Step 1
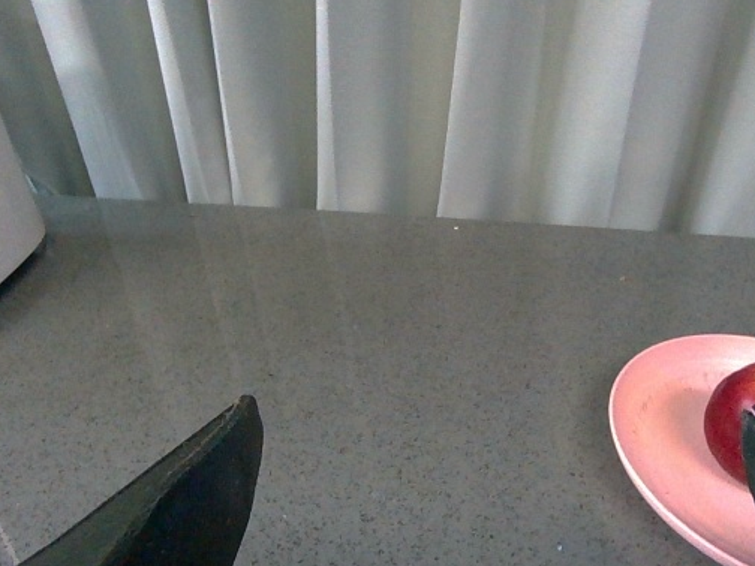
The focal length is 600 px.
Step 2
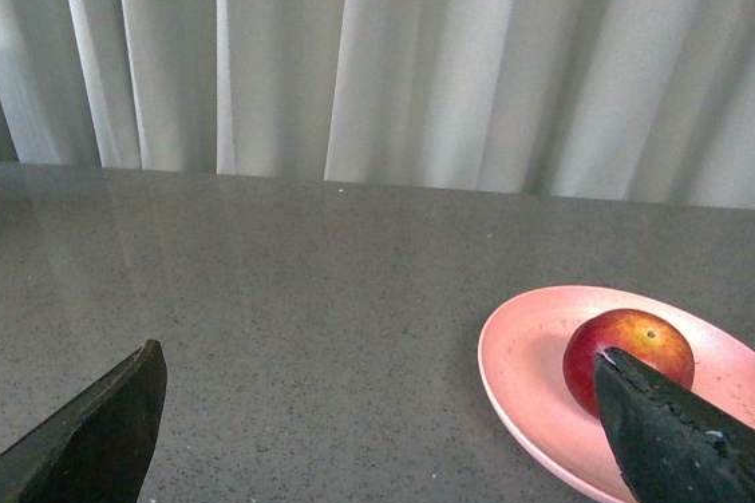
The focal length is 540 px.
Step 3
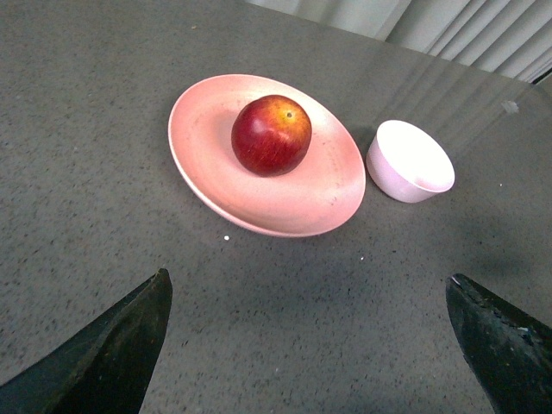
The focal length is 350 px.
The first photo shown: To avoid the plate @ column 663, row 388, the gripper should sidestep left.
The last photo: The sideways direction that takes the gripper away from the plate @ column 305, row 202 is left.
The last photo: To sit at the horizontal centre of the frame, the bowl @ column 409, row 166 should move left.
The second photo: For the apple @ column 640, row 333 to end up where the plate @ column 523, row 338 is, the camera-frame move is 4 centimeters left, 2 centimeters down and 10 centimeters forward.
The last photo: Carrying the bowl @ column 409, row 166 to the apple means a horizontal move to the left in the frame.
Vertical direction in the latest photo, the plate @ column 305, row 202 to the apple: up.
